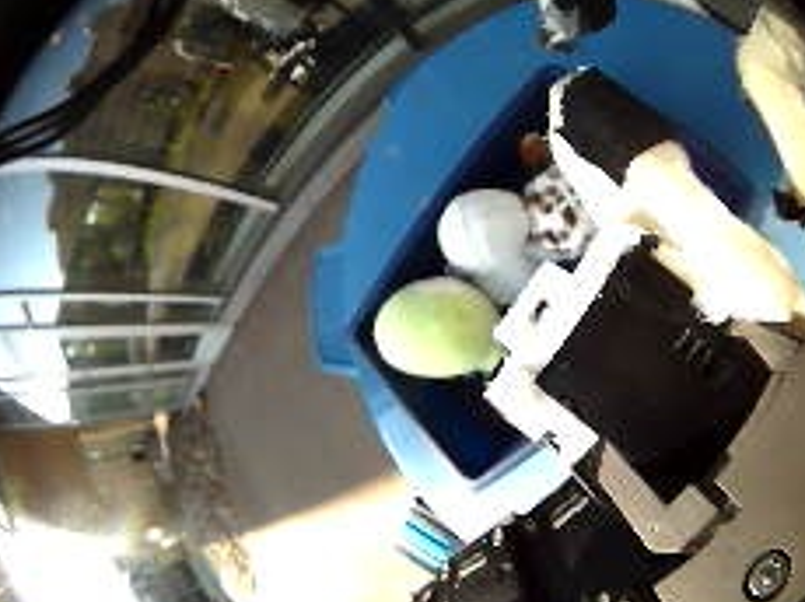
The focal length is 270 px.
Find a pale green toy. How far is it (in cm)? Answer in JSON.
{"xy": [432, 330], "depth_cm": 23.6}
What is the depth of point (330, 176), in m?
1.424
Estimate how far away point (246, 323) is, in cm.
216.1
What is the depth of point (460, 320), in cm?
23.9
